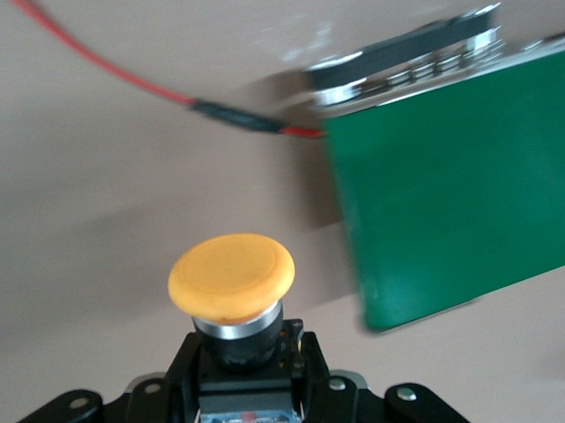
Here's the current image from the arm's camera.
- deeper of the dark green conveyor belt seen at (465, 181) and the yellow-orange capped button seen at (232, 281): The dark green conveyor belt
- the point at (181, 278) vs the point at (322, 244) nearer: The point at (181, 278)
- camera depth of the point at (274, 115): 10.1 inches
